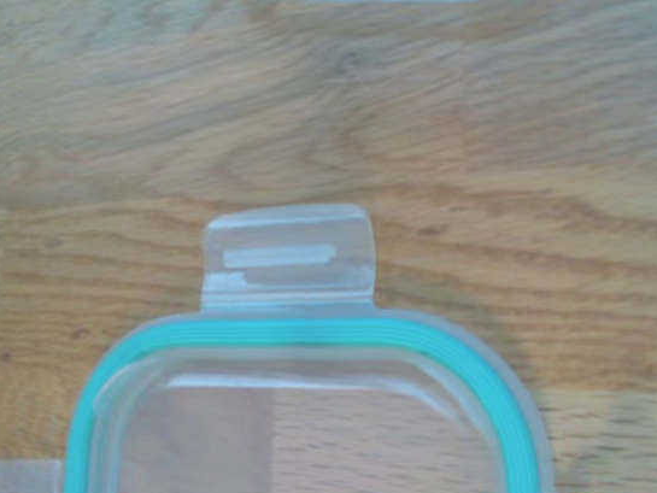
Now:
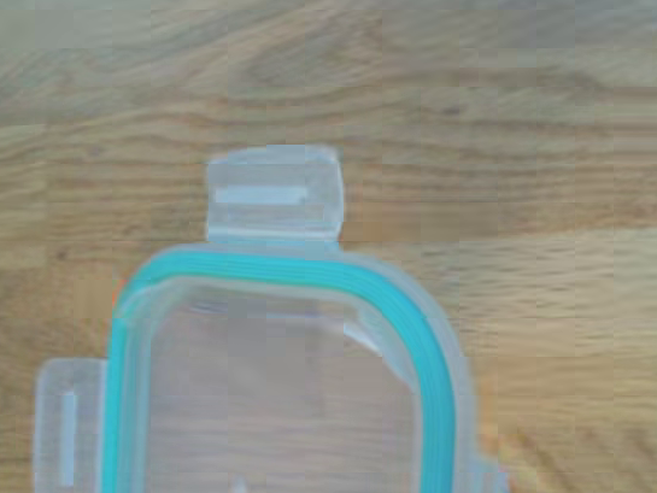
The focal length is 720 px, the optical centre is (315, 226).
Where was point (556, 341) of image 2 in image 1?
out of view
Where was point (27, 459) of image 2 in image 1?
out of view
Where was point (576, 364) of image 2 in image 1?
out of view
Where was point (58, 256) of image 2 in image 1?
[2, 356]
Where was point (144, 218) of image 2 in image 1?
[94, 323]
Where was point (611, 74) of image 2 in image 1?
[612, 203]
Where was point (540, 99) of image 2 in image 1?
[529, 226]
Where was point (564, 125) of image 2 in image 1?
[556, 259]
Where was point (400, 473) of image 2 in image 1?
out of view
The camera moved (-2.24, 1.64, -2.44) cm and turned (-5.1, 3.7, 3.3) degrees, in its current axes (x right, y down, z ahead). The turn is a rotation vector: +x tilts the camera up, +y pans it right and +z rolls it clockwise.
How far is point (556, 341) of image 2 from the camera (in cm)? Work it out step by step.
Match in image 1: out of view, so can't triangulate
Depth ≈ 19.2 cm
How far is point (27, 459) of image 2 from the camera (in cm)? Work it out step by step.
Match in image 1: out of view, so can't triangulate
Depth ≈ 24.8 cm
